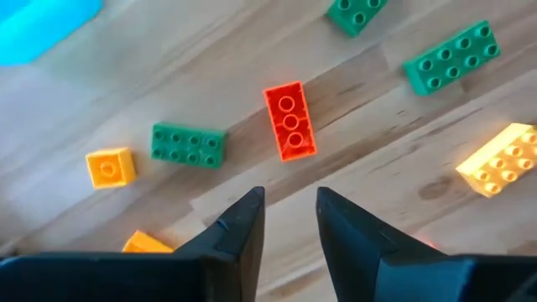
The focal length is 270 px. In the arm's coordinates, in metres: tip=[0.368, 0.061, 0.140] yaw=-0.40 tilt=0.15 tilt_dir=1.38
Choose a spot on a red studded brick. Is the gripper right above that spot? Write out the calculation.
Red studded brick: pixel (289, 120)
Where the gripper would land: (287, 144)
Gap right in the image ≈ 0.001 m
Gap up in the image ≈ 0.021 m
Image right, in the arm's axes = (cos(yaw), sin(yaw)) = (cos(-0.40), sin(-0.40)) = (0.921, -0.389)
Image up, in the arm's axes = (-sin(yaw), cos(yaw)) = (0.389, 0.921)
Move = gap right × image right + gap up × image up = 0.001 × (0.921, -0.389) + 0.021 × (0.389, 0.921) = (0.009, 0.019) m
New position = tip + move = (0.368, 0.061) + (0.009, 0.019) = (0.377, 0.080) m
Length of the move = √(0.009² + 0.019²) = 0.021 m
Lined up (within 0.02 m)? 0.021 ≥ 0.02, so no
